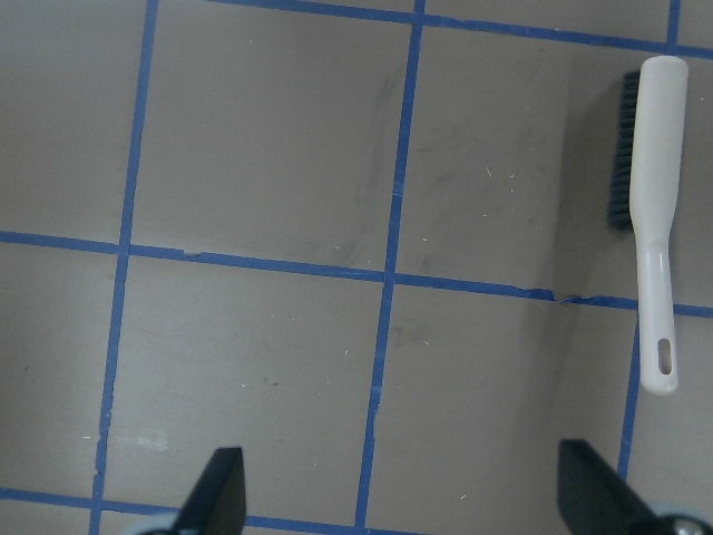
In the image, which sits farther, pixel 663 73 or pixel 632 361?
pixel 632 361

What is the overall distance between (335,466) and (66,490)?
25.2 centimetres

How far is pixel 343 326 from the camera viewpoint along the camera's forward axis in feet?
1.562

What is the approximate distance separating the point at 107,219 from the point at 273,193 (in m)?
0.153

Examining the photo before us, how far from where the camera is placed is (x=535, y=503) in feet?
1.579

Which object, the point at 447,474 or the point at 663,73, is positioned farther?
the point at 447,474

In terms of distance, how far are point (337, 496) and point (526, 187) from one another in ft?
1.098

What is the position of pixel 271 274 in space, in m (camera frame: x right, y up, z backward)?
(-0.079, -0.005, -0.475)

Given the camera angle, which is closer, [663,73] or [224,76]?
[663,73]

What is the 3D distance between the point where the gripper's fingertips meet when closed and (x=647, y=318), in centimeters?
32.8

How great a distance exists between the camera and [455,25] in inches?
18.53

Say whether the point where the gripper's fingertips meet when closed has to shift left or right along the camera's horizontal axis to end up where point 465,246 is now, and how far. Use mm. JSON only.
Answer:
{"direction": "right", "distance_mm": 86}

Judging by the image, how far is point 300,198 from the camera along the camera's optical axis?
0.473 meters

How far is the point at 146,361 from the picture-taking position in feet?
1.560

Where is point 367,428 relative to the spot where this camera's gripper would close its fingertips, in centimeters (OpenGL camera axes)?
(-0.4, -9.0, -31.8)

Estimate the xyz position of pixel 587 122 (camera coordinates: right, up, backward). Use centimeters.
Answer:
(21.0, 13.5, -47.3)

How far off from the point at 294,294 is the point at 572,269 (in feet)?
0.841

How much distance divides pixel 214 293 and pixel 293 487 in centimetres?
19.4

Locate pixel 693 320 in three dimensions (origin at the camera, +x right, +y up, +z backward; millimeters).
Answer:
(311, -47, -478)

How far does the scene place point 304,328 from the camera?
1.561 ft

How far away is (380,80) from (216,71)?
0.149m

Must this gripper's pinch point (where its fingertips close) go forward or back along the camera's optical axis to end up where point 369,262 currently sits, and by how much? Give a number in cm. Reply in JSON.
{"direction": "forward", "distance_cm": 31.5}

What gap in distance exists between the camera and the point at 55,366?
0.475 metres

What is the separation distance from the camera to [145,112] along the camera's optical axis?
0.470 metres

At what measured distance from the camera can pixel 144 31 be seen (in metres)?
0.468
